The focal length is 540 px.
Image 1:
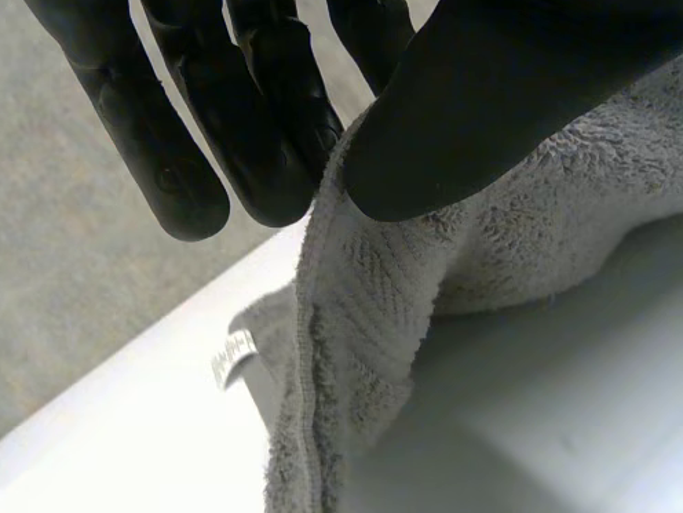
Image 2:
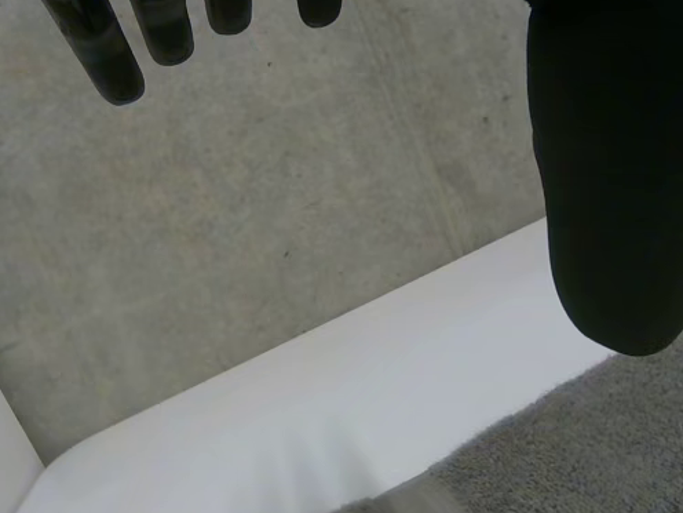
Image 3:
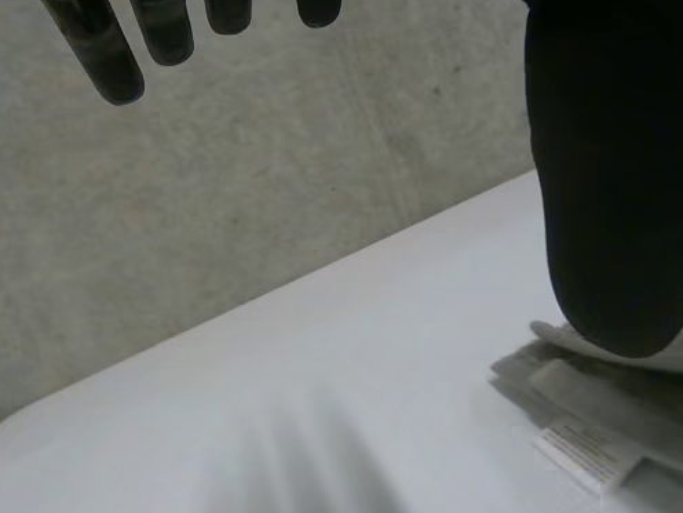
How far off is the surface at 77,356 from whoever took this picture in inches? 25.3 inches
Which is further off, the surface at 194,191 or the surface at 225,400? the surface at 194,191
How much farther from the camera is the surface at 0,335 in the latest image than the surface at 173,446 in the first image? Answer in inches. 8.4 inches
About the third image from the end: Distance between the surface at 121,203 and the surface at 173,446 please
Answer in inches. 12.6 inches
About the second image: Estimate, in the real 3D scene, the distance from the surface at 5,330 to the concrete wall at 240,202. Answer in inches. 12.0 inches
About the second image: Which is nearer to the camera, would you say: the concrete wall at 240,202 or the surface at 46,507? the surface at 46,507
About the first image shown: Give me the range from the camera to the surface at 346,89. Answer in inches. 26.9 inches
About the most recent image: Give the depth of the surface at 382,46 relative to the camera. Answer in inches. 26.6 inches
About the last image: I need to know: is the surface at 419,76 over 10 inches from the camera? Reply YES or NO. YES
